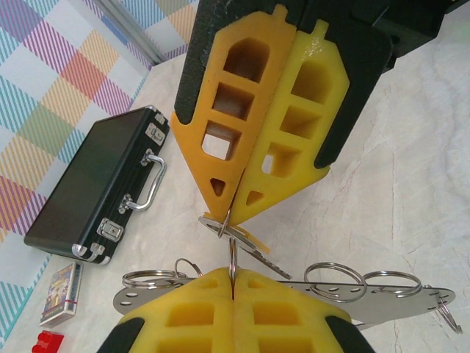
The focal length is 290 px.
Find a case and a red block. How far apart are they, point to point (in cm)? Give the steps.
Case: at (81, 223), depth: about 45.2 cm
Red block: at (49, 341), depth: about 42.0 cm
Gap across the image: about 17.1 cm
Depth gap = 45.2 - 42.0 = 3.2 cm
Distance = sqrt(gap across the image^2 + depth gap^2) = sqrt(17.1^2 + 3.2^2) = 17.4 cm
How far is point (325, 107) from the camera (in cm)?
8.4
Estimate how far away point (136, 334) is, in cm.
5.9
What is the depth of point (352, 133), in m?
0.354
